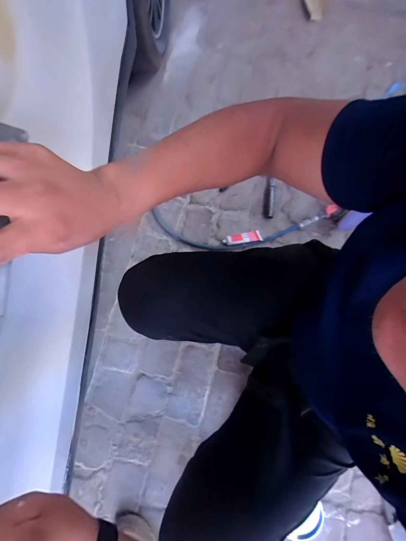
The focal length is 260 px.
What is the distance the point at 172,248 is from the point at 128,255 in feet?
0.533

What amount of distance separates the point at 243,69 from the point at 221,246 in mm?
815

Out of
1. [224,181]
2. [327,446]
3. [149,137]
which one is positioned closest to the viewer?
[224,181]

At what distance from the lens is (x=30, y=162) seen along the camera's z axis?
0.221m

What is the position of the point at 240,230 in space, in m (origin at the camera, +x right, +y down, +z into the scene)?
(0.141, -0.149, 0.987)

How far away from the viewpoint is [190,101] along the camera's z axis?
3.701 feet

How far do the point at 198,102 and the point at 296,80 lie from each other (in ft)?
1.563

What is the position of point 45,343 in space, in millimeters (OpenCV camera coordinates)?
(-271, 126, 452)

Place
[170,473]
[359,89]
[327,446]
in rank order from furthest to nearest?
1. [359,89]
2. [170,473]
3. [327,446]

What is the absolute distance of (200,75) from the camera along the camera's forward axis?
1.096 m

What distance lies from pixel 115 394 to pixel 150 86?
3.818 feet

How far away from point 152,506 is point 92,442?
0.271 metres

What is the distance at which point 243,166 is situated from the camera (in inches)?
13.86

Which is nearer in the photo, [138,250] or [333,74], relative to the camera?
[138,250]

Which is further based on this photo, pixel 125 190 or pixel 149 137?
pixel 149 137

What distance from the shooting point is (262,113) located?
0.336 metres

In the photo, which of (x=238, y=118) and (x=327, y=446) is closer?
(x=238, y=118)

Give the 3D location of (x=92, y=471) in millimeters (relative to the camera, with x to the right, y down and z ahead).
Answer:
(-349, 636, 827)

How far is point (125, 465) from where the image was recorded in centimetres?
82.9

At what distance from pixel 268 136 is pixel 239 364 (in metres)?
0.743

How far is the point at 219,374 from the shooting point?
0.885 m

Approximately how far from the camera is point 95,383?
0.885 metres

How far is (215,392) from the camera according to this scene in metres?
0.876
